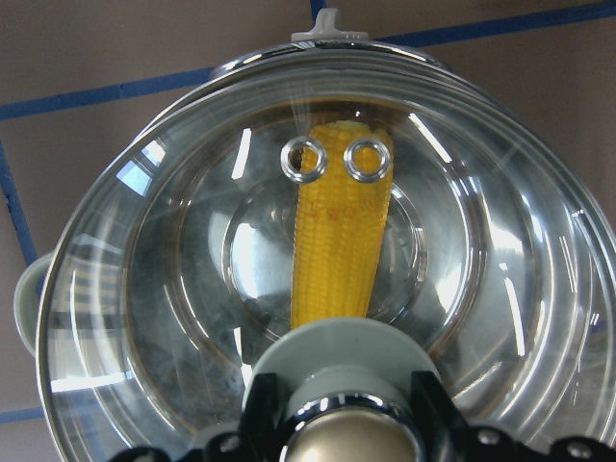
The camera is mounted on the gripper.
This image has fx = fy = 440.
Depth estimate for the point at (301, 416), please. (Unit: centimeters) A rough figure will do.
Answer: 13 cm.
The point at (189, 249) is how far from the camera, in centimeters? A rough figure will do.
Answer: 26 cm.
Between the point at (402, 244) and the point at (326, 34), what's closest to the camera?
Answer: The point at (326, 34).
Not the pixel distance, the real one: how far is the point at (189, 249) from the point at (326, 34), in centimeters? A rough figure will do.
Answer: 14 cm.
Could you work out the distance between the point at (365, 68) and the point at (301, 416), in centimeters? A rough figure will do.
Answer: 13 cm.
Estimate how far from the lens the point at (31, 431) is. (Unit: centimeters) A rough figure will do.
Answer: 37 cm.
Which of the point at (365, 68) and the point at (4, 395) is at the greater distance from the camera?
Answer: The point at (4, 395).
